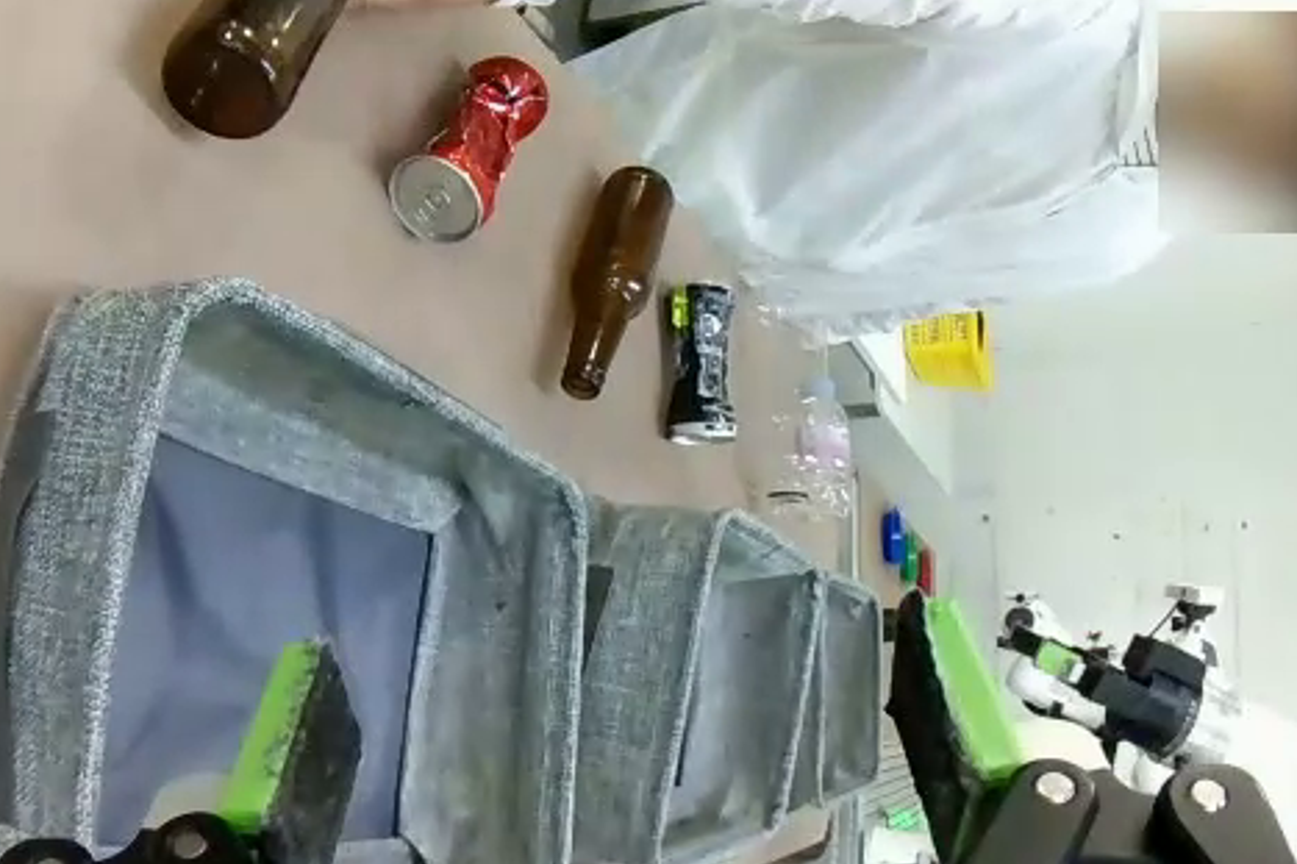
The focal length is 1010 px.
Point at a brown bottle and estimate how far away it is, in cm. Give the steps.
Location: (623, 237)
Opposite edges: (573, 274), (651, 293)
Size in the image = √((651 - 573)² + (293 - 274)²) = 80 px
True size ≈ 5.5 cm
Distance from the camera = focal length × true size / size in the image = 1010 × 5.5 / 80 = 69.4 cm
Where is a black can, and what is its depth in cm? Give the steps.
Location: (698, 309)
Opposite edges: (699, 284), (699, 443)
Size in the image = 443 - 284 = 159 px
True size ≈ 12.7 cm
Distance from the camera = focal length × true size / size in the image = 1010 × 12.7 / 159 = 80.7 cm
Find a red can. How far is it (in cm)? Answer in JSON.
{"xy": [440, 190], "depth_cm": 49.6}
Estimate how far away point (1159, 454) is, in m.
2.906
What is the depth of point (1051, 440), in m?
3.126
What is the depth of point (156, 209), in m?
0.373
